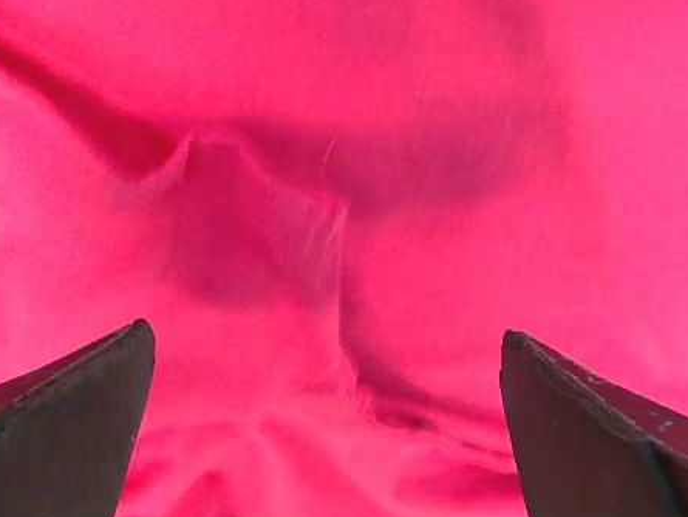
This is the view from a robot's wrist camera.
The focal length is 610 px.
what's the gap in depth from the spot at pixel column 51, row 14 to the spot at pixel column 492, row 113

1.6 inches

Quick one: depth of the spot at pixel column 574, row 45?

7.6 inches

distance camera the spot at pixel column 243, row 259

7.9 inches

